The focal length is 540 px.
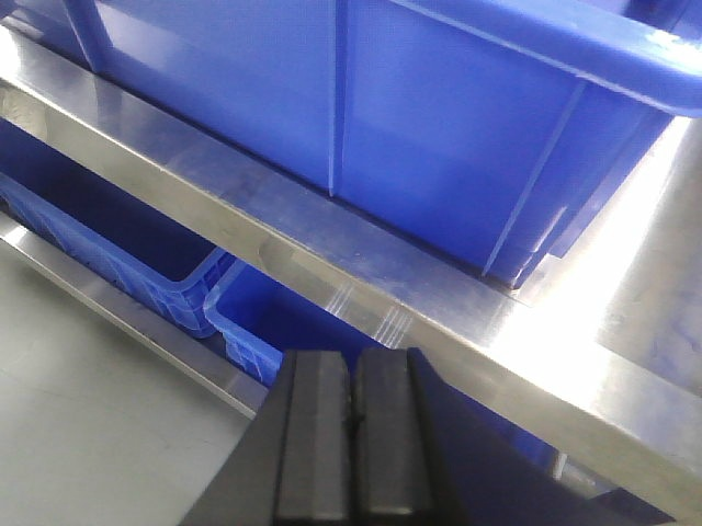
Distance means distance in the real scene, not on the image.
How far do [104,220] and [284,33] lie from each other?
74.4 centimetres

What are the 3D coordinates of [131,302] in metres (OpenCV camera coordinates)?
(-0.328, 0.082, 0.818)

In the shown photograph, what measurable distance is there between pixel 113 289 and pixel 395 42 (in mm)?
726

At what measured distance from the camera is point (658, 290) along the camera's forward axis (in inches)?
12.15

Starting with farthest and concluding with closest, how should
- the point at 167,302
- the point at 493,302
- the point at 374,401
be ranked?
the point at 167,302, the point at 493,302, the point at 374,401

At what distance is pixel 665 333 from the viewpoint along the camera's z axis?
0.961ft

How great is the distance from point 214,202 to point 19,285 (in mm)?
1158

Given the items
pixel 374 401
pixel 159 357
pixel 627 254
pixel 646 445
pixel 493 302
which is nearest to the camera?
pixel 374 401

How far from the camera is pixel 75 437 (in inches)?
42.63

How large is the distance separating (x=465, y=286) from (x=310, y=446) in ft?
0.71

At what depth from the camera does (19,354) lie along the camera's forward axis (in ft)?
3.83

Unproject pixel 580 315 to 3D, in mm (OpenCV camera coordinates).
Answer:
(124, 36, 297)

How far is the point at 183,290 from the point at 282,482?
2.050 ft

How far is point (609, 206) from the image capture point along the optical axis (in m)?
0.34

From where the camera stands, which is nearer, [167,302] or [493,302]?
[493,302]

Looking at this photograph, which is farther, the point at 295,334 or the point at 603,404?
the point at 295,334

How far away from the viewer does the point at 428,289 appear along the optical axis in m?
0.29

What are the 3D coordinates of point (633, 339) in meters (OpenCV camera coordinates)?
(0.148, 0.048, 0.290)

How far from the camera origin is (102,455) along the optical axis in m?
1.07

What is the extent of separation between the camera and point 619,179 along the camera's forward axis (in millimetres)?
229

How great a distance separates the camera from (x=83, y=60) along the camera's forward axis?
14.82 inches

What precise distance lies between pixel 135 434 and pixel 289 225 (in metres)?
0.96

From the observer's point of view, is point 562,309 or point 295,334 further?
point 295,334
